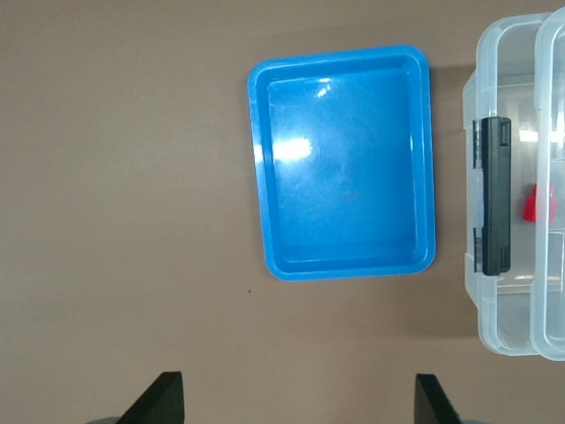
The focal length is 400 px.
From the tips of the fingers, how far is it to the box at pixel (504, 337)?
Options: 40.7 centimeters | 152.7 centimeters | 78.9 centimeters
40.7 centimeters
